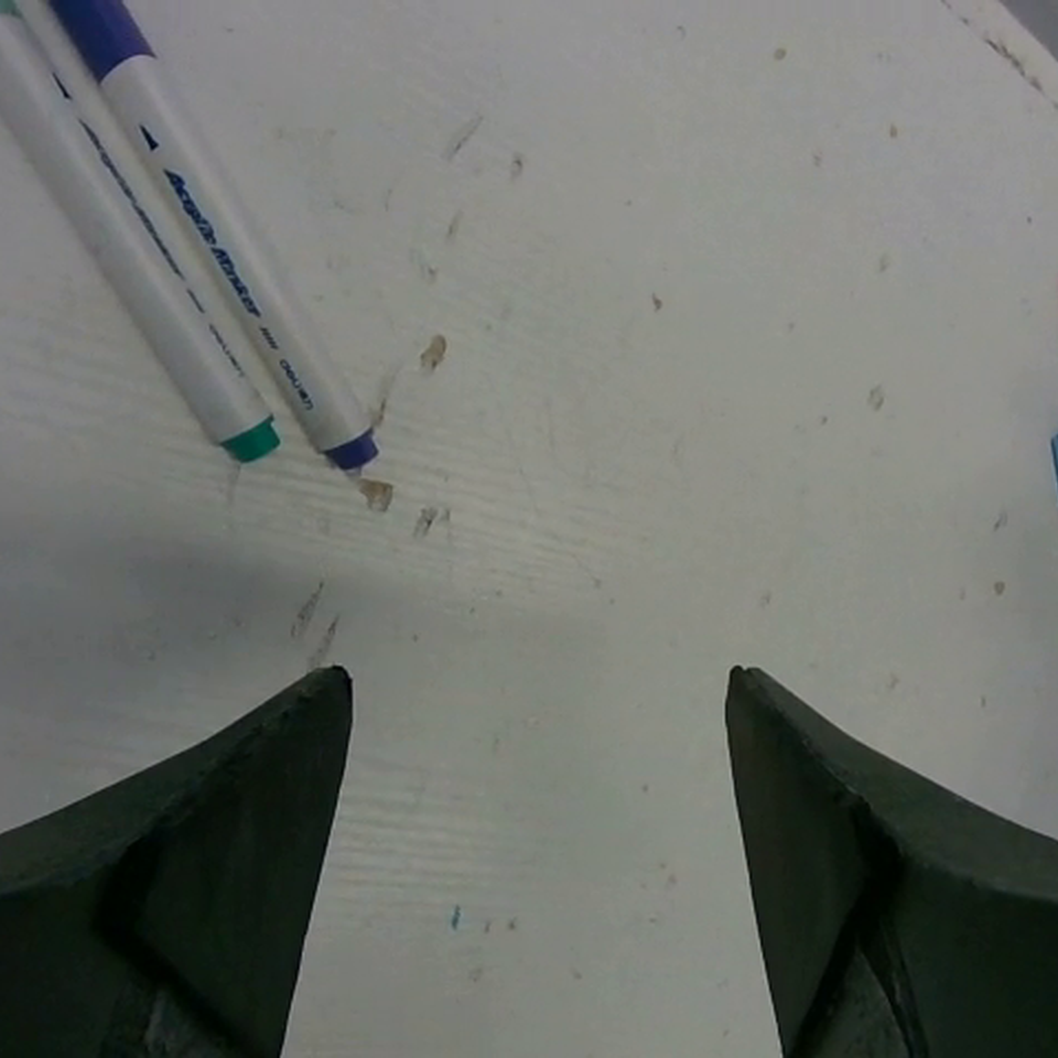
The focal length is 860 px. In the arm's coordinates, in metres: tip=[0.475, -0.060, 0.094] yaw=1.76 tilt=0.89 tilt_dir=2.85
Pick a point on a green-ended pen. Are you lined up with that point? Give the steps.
Green-ended pen: at (102, 221)
Where the gripper would land, going straight down: (400, 608)
Error right in the image ~ -0.064 m
Error up in the image ~ 0.086 m
Image right, in the arm's axes = (cos(yaw), sin(yaw)) = (cos(1.76), sin(1.76)) = (-0.188, 0.982)
Image up, in the arm's axes = (-sin(yaw), cos(yaw)) = (-0.982, -0.188)
Move = error right * image right + error up * image up = -0.064 * (-0.188, 0.982) + 0.086 * (-0.982, -0.188) = (-0.072, -0.079) m
New position = tip + move = (0.475, -0.060) + (-0.072, -0.079) = (0.403, -0.139) m
Distance to move = sqrt((-0.072)**2 + (-0.079)**2) = 0.107 m
Lined up (within 0.02 m)? 0.107 >= 0.02, so no
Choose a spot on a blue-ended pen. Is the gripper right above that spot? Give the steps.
Blue-ended pen: at (221, 245)
Where the gripper would land, going straight down: (400, 608)
Error right in the image ~ -0.042 m
Error up in the image ~ 0.082 m
Image right, in the arm's axes = (cos(yaw), sin(yaw)) = (cos(1.76), sin(1.76)) = (-0.188, 0.982)
Image up, in the arm's axes = (-sin(yaw), cos(yaw)) = (-0.982, -0.188)
Move = error right * image right + error up * image up = -0.042 * (-0.188, 0.982) + 0.082 * (-0.982, -0.188) = (-0.073, -0.057) m
New position = tip + move = (0.475, -0.060) + (-0.073, -0.057) = (0.402, -0.117) m
Distance to move = sqrt((-0.073)**2 + (-0.057)**2) = 0.093 m
Lined up (within 0.02 m)? 0.093 >= 0.02, so no
